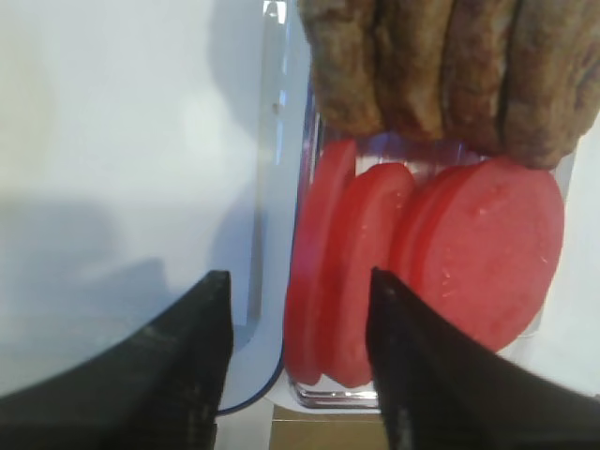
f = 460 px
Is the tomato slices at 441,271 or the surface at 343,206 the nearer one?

the surface at 343,206

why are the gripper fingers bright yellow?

They aren't yellow, they're black.

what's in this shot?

Two black gripper fingers point toward red slices that look like tomato, with brown pieces of food above them and an empty pale tray section on the left.

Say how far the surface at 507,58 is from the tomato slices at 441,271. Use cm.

7.4 cm

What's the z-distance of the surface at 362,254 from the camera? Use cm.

14.4 cm

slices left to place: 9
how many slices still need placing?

9 slices

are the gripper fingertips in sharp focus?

no, they're blurry

